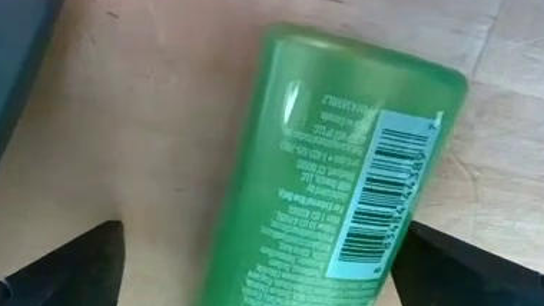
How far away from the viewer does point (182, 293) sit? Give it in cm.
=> Point (182, 293) sits about 11.4 cm away.
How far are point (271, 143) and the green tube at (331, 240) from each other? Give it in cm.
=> Estimated: 2.0 cm.
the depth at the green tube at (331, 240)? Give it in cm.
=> It's 8.2 cm away.
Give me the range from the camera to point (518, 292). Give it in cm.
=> Around 7.3 cm.
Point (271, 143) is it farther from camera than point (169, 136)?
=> No
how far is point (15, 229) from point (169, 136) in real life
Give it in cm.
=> Around 4.3 cm, point to point.
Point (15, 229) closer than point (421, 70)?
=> No
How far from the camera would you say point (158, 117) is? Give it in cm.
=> 10.1 cm, roughly.
